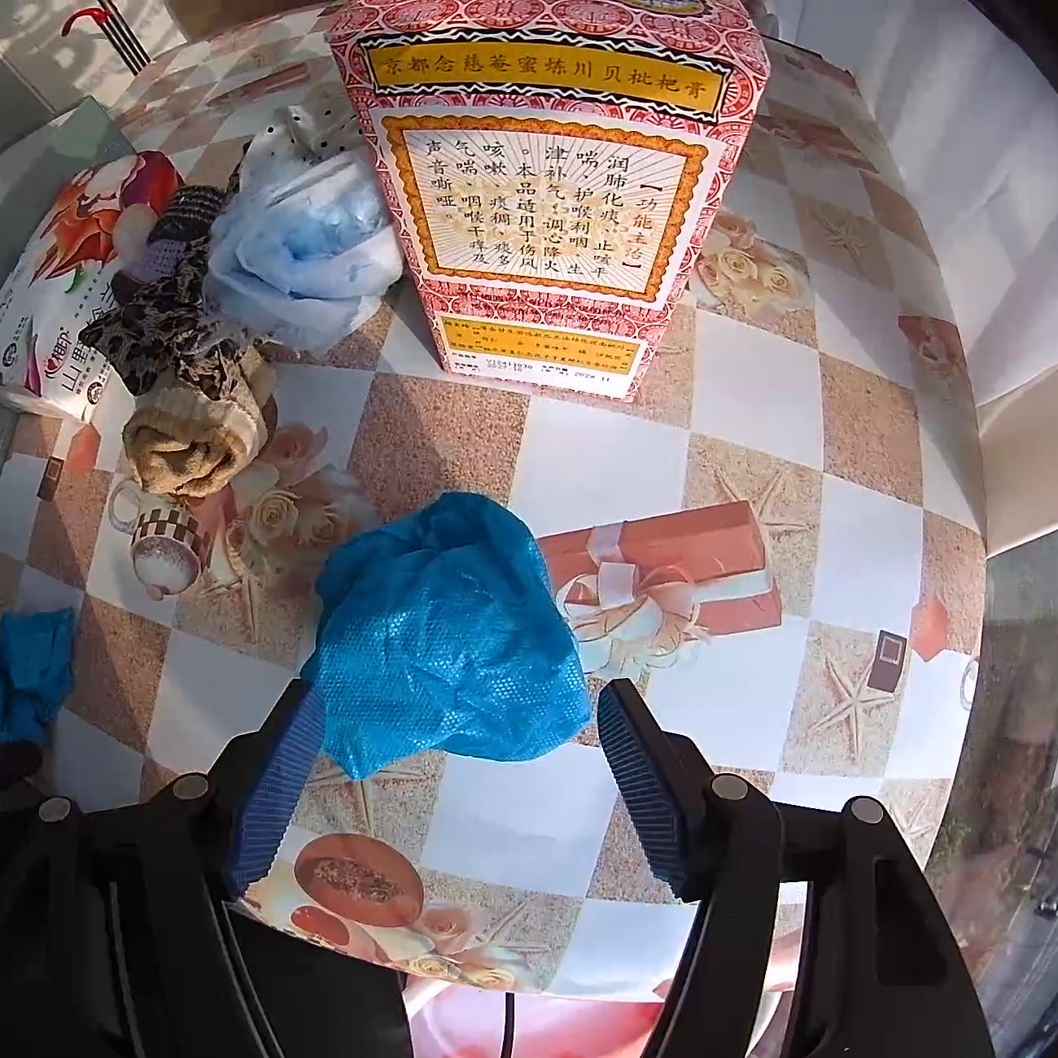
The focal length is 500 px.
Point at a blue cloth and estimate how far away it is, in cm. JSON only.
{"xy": [444, 644], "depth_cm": 13.6}
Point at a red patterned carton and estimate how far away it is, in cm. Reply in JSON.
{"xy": [557, 148], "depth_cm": 7.4}
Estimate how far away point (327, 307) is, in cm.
12.1
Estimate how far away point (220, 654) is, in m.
0.19
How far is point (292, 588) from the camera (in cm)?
19.3
